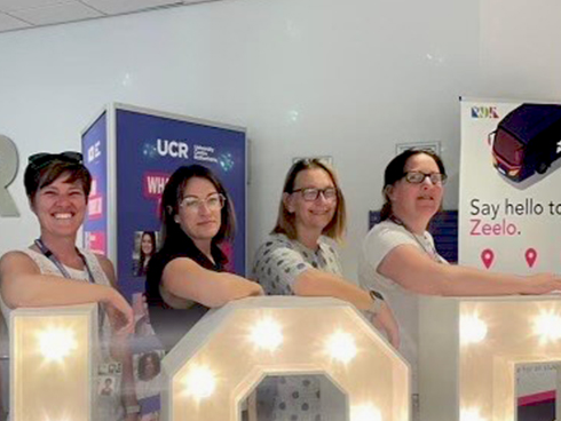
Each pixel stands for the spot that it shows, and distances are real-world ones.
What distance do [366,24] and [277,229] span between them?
8.77 feet

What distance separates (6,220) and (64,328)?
165 inches

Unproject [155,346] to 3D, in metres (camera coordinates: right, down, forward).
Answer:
(-0.45, 0.49, 2.38)

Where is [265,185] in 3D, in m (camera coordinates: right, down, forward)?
(-0.11, -0.16, 4.54)

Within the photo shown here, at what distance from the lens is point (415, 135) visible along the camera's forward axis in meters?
4.23

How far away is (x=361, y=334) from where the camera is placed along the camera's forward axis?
1.27 m

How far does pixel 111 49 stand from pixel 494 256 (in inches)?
117

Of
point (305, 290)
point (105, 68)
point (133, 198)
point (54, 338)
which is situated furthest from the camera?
point (105, 68)

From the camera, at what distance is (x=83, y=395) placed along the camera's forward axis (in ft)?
3.92

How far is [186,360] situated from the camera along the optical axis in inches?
46.2

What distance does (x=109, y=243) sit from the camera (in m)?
3.35

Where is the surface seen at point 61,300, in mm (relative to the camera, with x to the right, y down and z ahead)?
(-433, 177, 1299)

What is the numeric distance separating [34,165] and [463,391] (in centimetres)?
123

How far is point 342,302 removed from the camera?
1.29 meters

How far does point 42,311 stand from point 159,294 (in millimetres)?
495

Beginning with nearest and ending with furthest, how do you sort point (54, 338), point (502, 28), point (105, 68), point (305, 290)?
point (54, 338) → point (305, 290) → point (502, 28) → point (105, 68)

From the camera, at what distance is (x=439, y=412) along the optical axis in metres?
1.31

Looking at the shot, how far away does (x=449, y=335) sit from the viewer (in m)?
1.29

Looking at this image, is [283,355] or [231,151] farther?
[231,151]

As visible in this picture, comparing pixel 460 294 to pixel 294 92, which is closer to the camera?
pixel 460 294

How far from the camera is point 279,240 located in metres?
1.91

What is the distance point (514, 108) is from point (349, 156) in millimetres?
1009

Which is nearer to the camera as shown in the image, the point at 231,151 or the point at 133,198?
the point at 133,198
